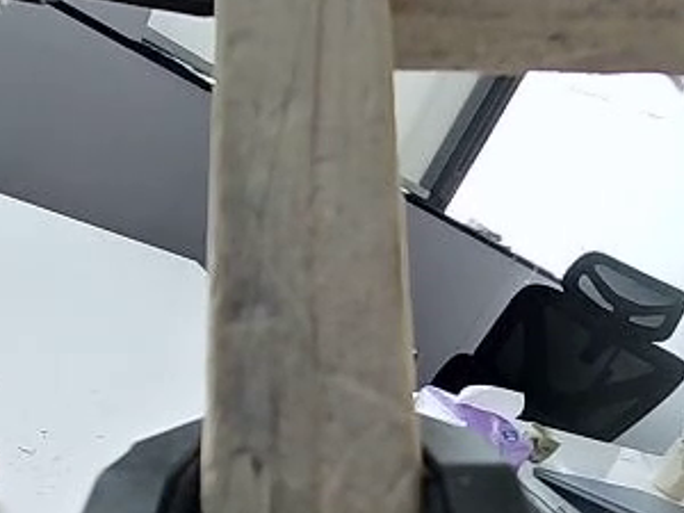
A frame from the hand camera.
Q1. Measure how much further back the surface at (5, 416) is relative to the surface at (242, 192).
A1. ~33.9 cm

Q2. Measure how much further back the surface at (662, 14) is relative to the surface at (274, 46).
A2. ~2.3 cm

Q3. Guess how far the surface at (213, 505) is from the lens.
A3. ~7.4 cm

